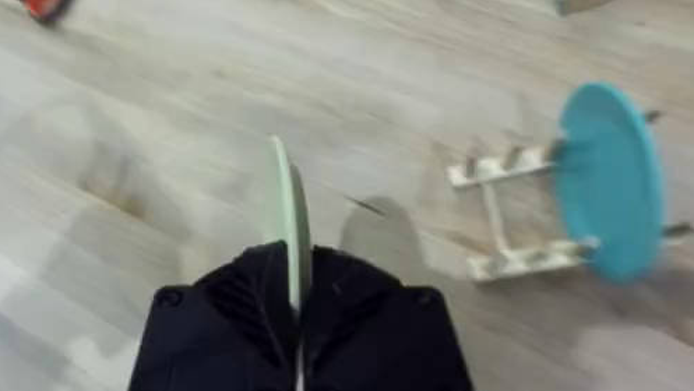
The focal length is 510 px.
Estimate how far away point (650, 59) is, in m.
0.351
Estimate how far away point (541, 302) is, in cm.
34.9
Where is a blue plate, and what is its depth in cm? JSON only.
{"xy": [609, 183], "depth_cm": 27.7}
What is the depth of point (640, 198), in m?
0.248
